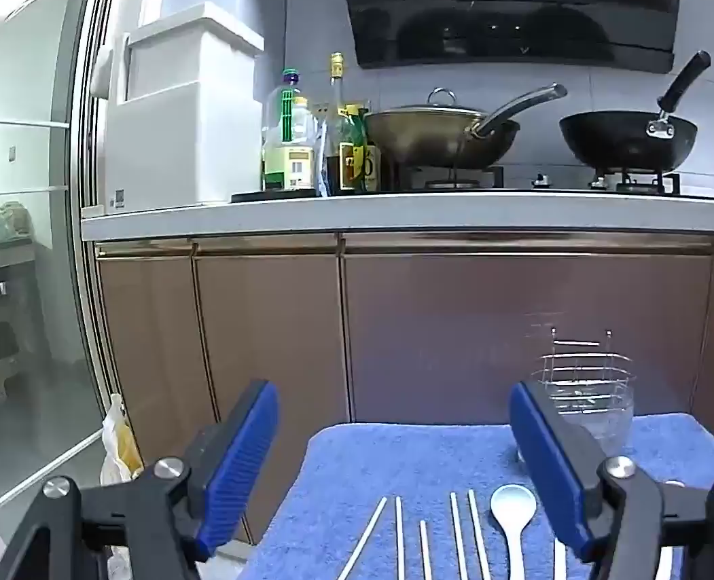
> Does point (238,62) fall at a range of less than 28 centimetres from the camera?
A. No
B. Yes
A.
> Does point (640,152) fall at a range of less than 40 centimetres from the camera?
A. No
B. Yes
A.
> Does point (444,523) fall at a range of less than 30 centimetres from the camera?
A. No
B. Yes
A.
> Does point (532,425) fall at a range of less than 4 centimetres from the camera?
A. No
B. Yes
A.
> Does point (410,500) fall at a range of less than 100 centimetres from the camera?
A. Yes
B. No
A.
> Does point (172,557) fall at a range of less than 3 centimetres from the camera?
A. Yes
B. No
B.
